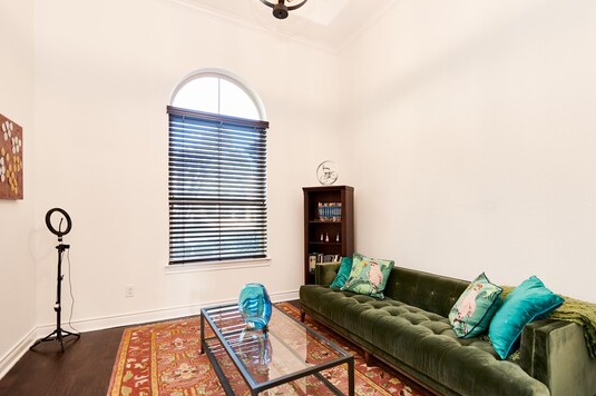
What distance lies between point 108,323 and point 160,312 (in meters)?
0.50

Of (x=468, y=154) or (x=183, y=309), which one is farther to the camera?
(x=183, y=309)

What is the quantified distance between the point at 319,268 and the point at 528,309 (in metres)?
2.07

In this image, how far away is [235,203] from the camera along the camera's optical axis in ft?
13.4

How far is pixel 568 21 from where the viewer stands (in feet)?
6.78

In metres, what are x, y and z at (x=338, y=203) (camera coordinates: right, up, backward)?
(0.56, -0.07, -4.19)

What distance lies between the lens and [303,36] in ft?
14.7

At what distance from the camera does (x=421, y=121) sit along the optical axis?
3.23 meters

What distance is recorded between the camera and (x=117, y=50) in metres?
3.56

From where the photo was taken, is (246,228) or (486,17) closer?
(486,17)

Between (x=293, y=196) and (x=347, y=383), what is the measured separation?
267 centimetres

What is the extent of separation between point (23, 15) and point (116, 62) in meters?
0.77

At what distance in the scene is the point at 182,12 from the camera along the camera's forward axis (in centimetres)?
386

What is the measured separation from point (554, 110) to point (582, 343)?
5.11 feet

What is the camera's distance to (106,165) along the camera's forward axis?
3443 mm

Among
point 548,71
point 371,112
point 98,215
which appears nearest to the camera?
point 548,71

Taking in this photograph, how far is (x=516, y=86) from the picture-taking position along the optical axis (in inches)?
93.4

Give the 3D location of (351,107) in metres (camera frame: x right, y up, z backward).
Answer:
(0.79, 1.32, -4.46)

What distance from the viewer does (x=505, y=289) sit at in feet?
7.14

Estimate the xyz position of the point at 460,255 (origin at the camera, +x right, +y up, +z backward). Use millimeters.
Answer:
(1529, -540, -2765)

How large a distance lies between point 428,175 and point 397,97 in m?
1.08

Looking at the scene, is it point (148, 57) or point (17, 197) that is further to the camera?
point (148, 57)

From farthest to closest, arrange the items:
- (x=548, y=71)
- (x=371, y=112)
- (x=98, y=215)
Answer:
(x=371, y=112) > (x=98, y=215) > (x=548, y=71)
